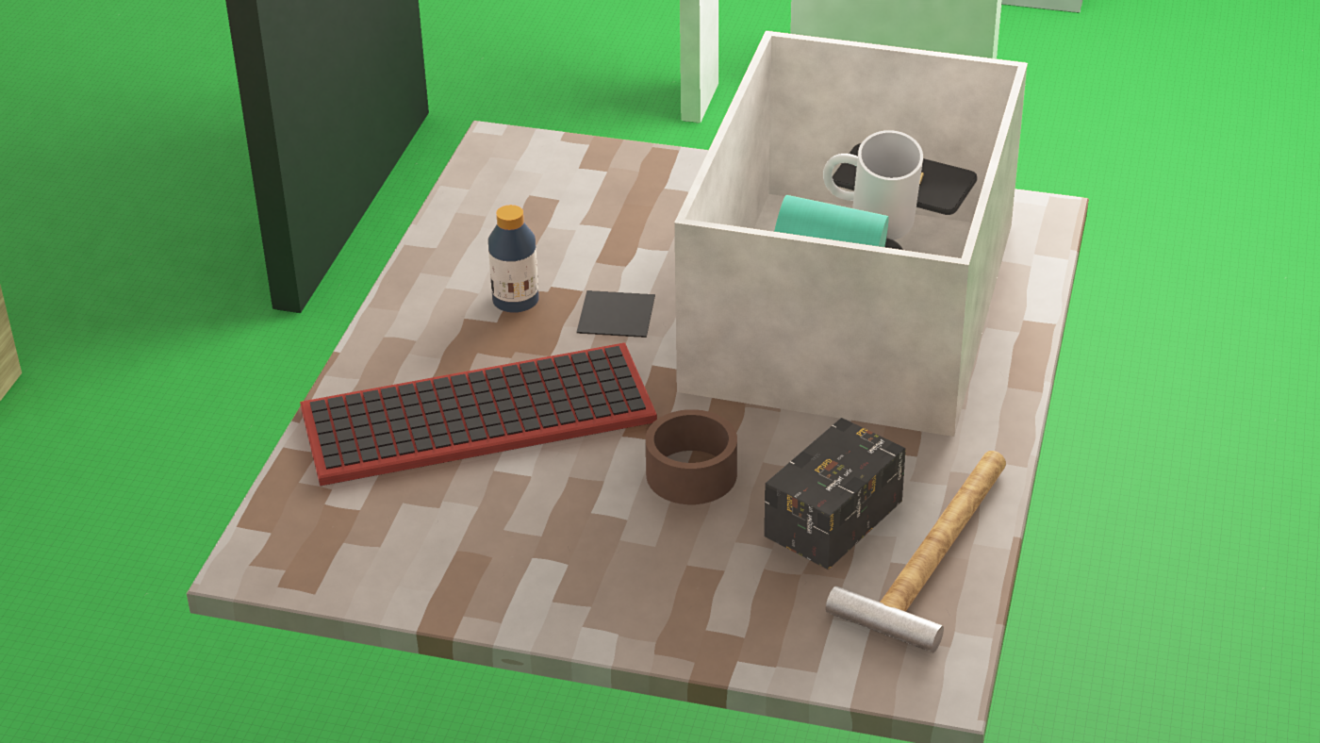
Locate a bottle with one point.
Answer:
(513,261)

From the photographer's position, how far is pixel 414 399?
2.388 m

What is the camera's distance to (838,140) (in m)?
2.636

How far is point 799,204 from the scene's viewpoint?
235.9cm

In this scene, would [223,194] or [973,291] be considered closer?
[973,291]

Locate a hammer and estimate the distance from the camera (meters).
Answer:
(919, 568), 2.160 meters

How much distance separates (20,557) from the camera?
10.442ft

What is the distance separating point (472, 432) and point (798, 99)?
0.587m

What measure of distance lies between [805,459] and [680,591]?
7.13 inches

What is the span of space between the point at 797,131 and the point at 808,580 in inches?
26.29

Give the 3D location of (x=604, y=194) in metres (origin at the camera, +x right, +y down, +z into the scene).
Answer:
(-0.067, -0.213, 2.719)

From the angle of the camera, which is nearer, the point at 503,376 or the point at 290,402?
the point at 503,376

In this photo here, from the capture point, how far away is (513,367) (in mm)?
2428

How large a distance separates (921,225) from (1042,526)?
2.343 ft

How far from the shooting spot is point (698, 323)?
2353mm

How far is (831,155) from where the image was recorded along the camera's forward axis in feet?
8.699

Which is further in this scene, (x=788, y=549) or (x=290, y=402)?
(x=290, y=402)

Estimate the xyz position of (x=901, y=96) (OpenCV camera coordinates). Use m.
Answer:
(0.277, -0.314, 2.577)

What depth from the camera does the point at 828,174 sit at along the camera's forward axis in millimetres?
2484
